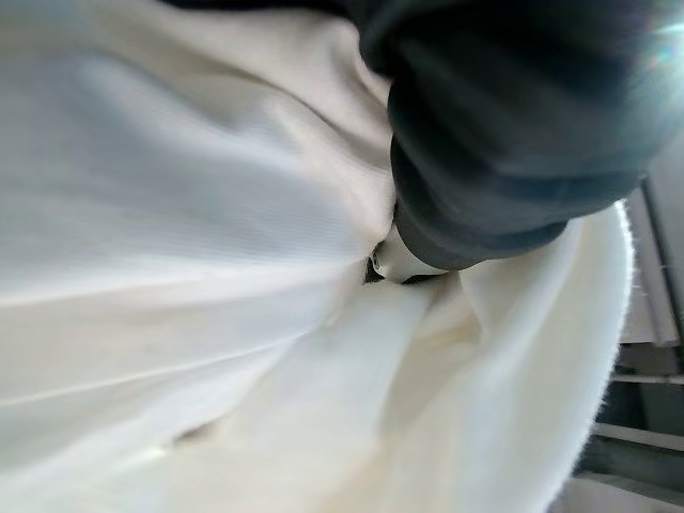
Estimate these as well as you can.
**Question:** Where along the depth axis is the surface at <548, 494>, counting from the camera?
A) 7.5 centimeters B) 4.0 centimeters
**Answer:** A) 7.5 centimeters

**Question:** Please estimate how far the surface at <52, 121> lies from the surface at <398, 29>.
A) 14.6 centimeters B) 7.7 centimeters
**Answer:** B) 7.7 centimeters

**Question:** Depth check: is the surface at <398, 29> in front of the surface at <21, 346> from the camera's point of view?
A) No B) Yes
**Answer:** B) Yes

